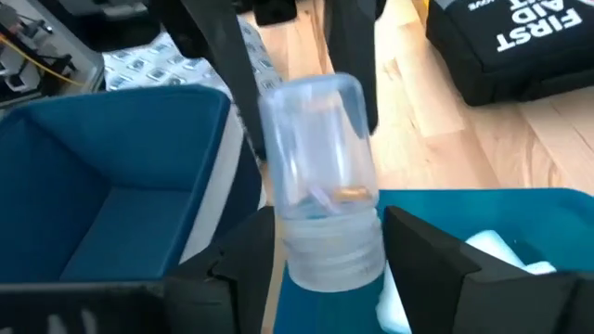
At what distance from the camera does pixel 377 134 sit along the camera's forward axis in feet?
1.032

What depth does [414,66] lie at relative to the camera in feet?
1.153

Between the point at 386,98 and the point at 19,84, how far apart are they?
3057mm

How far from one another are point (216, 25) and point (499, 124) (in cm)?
28.0

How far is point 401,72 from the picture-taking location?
352mm

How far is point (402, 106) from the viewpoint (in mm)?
325

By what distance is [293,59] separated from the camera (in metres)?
0.425

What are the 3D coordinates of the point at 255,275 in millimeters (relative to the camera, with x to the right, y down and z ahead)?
(-11, 27, 77)

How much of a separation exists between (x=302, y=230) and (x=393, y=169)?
219 mm

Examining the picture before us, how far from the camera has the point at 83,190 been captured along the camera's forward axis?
0.355 metres

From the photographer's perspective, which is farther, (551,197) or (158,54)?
(158,54)

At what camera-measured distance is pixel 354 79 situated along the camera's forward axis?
0.303 ft

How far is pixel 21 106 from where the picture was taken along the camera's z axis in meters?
0.307

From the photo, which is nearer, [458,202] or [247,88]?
[247,88]

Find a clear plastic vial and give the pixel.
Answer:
(319, 176)

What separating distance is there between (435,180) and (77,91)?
9.493 feet

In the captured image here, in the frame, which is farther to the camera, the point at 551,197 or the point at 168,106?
the point at 168,106

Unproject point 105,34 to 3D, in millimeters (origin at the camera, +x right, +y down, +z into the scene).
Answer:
(-87, -61, 134)
